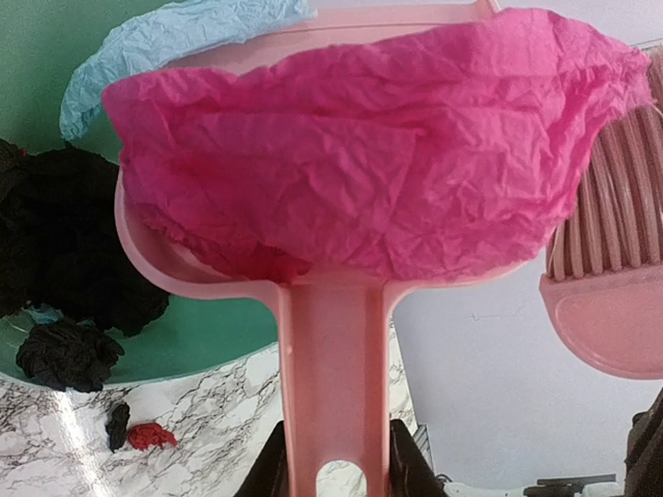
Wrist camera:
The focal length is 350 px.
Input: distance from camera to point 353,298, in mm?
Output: About 81 millimeters.
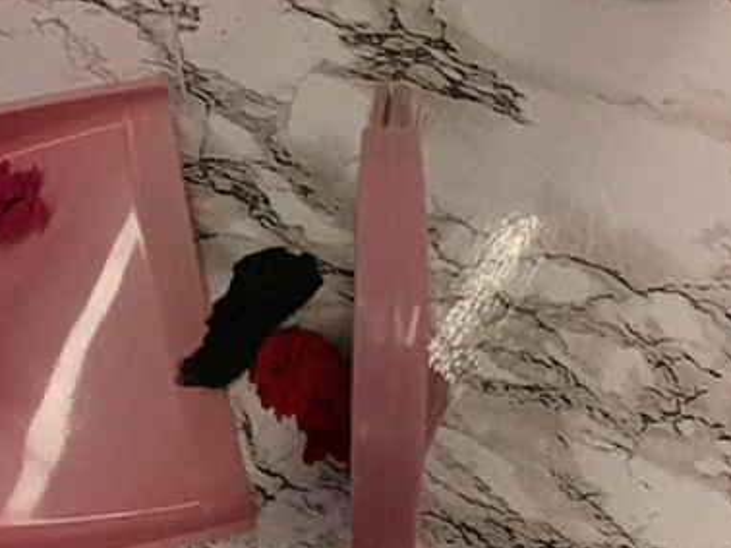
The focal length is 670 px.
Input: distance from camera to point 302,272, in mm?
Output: About 209 millimeters.
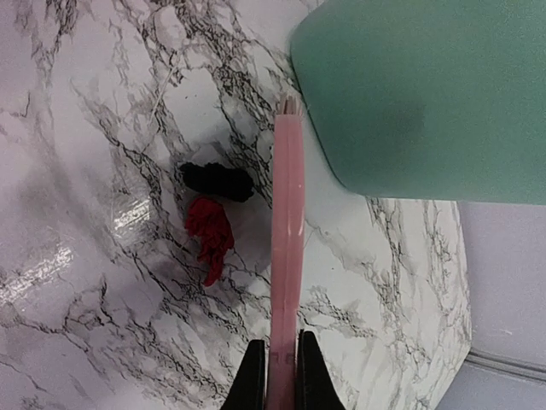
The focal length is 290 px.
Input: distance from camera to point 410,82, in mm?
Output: About 149 millimeters.
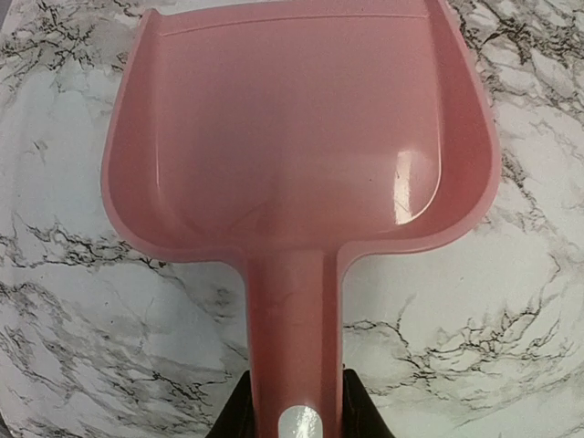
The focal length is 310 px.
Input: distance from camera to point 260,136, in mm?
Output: About 119 millimeters.
